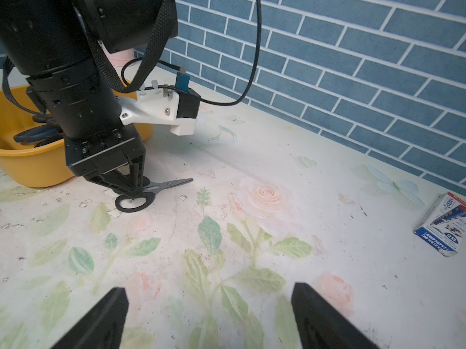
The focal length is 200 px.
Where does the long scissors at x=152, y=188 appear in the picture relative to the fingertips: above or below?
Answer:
The long scissors at x=152, y=188 appears above the fingertips in the picture.
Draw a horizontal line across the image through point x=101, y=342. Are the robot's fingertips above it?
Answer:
Yes.
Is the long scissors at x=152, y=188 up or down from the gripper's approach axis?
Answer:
Move down.
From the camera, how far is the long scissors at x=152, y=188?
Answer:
Somewhere near 12 inches.
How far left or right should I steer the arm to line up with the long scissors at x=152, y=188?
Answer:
About 3 inches to the left.
